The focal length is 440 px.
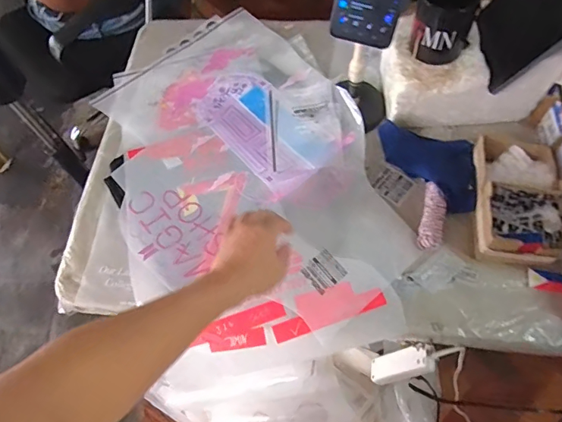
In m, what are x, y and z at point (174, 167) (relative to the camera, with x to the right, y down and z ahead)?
(-0.176, -0.072, 0.728)

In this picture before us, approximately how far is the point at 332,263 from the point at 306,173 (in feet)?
0.52

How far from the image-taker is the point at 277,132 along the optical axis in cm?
75.8

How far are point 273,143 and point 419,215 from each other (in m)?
0.27

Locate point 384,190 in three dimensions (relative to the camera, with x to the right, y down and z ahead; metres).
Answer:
(0.163, -0.033, 0.700)

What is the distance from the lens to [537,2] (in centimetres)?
65.4

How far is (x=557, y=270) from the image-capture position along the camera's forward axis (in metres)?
0.63

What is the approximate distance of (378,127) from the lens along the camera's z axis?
0.75 m

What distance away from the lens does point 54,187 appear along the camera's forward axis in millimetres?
1715

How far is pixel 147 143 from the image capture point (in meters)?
0.76

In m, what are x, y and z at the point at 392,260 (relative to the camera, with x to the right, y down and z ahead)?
(0.163, 0.073, 0.648)

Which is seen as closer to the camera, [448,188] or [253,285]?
[253,285]

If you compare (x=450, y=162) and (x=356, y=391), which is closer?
(x=450, y=162)

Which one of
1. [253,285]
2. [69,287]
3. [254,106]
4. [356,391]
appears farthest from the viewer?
[356,391]

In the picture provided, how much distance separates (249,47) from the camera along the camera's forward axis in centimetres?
85.0

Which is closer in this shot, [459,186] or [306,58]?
[459,186]

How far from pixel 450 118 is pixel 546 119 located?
14.6cm

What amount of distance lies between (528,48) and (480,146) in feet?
0.54

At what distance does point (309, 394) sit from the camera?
2.866 ft

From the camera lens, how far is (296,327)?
0.61 m

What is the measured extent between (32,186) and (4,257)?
0.32 metres

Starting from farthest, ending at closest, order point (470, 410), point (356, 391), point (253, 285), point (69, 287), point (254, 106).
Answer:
point (470, 410) > point (356, 391) > point (254, 106) > point (69, 287) > point (253, 285)

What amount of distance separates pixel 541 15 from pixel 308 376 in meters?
0.75
